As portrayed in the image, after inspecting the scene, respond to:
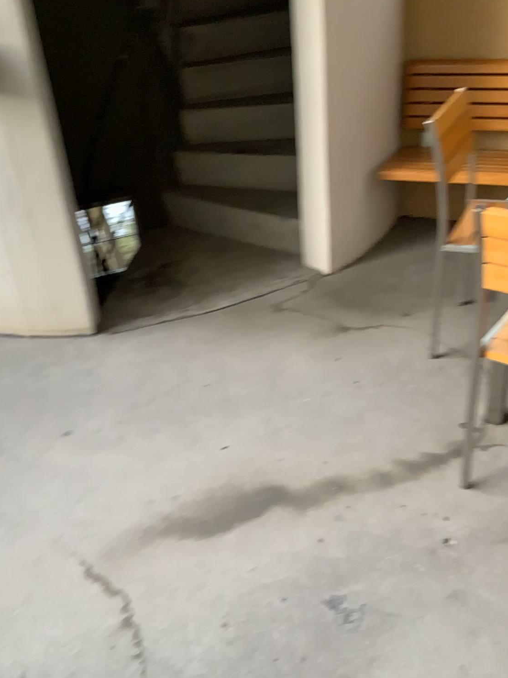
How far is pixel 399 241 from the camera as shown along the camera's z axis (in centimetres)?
368

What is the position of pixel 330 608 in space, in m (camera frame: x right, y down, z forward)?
(0.18, 0.65, 1.77)

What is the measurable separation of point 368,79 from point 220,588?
2.36m

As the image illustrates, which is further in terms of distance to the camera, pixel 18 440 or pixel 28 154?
pixel 28 154

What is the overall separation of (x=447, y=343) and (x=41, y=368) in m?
1.56

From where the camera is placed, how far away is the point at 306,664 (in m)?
1.64

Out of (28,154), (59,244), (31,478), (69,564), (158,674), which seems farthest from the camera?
(59,244)

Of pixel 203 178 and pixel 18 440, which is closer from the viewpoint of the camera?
pixel 18 440

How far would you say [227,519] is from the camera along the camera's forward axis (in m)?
2.07

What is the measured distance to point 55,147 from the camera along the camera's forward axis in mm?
2693

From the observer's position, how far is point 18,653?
172 cm

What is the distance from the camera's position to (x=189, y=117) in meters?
3.99

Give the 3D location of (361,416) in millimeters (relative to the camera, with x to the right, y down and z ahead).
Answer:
(357, 256, 2436)

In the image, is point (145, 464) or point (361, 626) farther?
point (145, 464)

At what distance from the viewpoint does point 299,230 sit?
3340mm

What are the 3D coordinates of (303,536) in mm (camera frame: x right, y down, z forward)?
(133, 534, 1986)

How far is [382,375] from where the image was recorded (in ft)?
8.63

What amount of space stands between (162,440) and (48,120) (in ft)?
4.01

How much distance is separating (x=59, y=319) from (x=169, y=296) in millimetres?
544

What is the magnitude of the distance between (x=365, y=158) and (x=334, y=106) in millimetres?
365

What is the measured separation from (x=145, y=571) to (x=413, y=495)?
0.78m

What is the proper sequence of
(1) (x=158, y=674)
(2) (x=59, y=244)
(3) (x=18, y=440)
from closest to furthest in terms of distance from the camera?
(1) (x=158, y=674) → (3) (x=18, y=440) → (2) (x=59, y=244)

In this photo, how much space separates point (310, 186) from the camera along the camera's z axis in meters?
3.19
